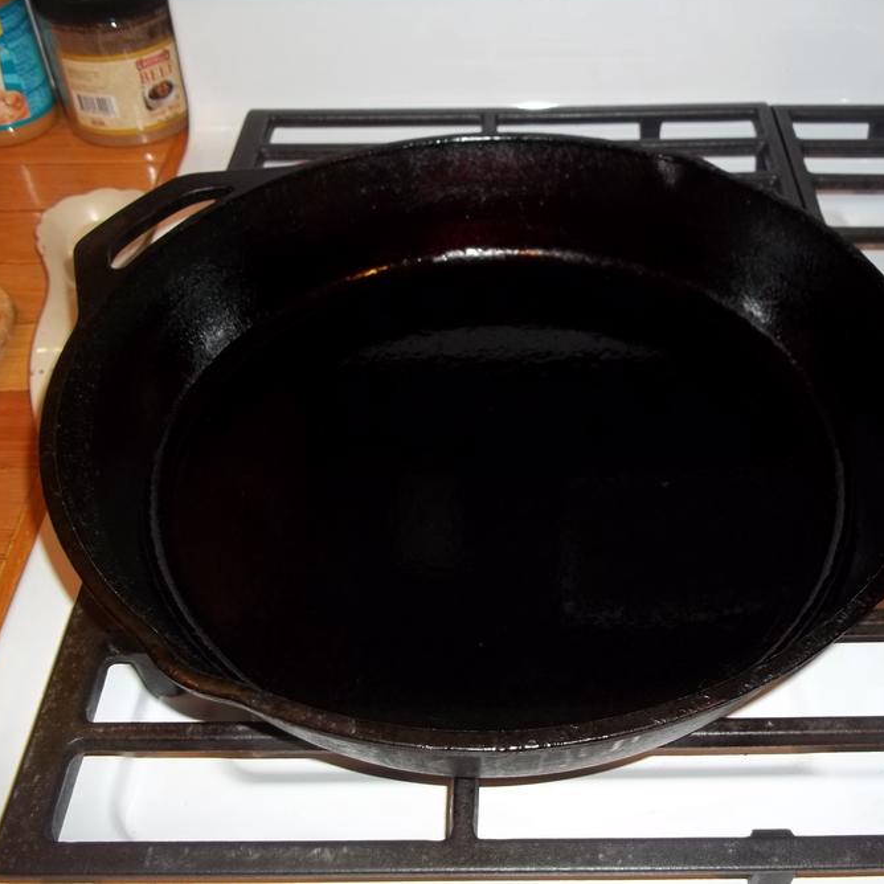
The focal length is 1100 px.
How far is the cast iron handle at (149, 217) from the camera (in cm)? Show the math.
Edges: (77, 317), (289, 167)
Physical span: about 13.3 cm
Span in pixels = sqrt((289 - 77)^2 + (317 - 167)^2) = 260 px
Distance from the camera = focal length * physical span / span in pixels = 1100 * 13.3 / 260 = 56.3 cm
